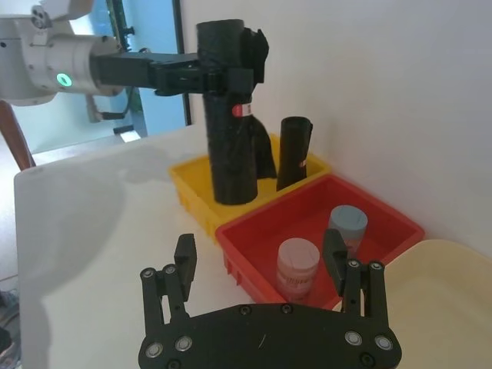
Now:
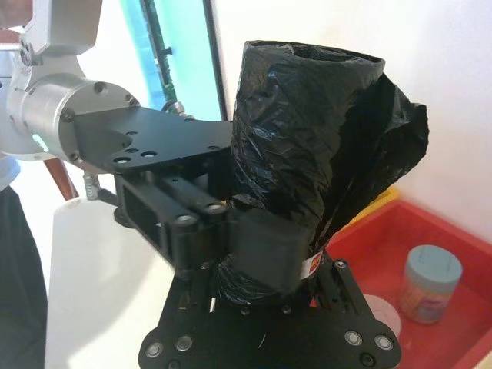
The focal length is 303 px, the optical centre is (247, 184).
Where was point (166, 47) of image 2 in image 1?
[128, 26]
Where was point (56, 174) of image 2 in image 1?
[13, 143]
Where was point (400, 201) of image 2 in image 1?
[331, 175]
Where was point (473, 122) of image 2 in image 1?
[384, 113]
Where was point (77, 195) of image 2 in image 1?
[34, 165]
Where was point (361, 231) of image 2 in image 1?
[299, 196]
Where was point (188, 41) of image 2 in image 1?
[152, 23]
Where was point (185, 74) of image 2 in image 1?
hidden
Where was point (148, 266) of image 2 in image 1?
[115, 225]
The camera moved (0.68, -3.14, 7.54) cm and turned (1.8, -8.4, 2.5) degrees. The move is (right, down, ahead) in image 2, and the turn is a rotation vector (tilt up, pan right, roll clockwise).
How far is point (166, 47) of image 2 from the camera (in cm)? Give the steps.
Match in image 1: (128, 26)
Lens distortion: small
Without the rotation = (128, 26) rotated by (-1.8, 8.4, -2.5) degrees = (172, 49)
Disparity in x = 172 − 166 = 6 px, too small to triangulate
Estimated depth ≈ 147.4 cm
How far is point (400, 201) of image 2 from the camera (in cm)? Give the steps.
Match in image 1: (331, 175)
Lens distortion: small
Without the rotation = (331, 175) rotated by (-1.8, 8.4, -2.5) degrees = (381, 179)
Disparity in y = 179 − 201 = -22 px
Pixels from centre = 179 − 184 = -5 px
Depth = (focal length × move down − pixels from centre × move ahead) / disparity = (303 × (-3.14) − (-5) × 7.54) / (-22) = (-951.42 − (-37.7)) / (-22) = -913.72 / (-22) = 41.5 cm
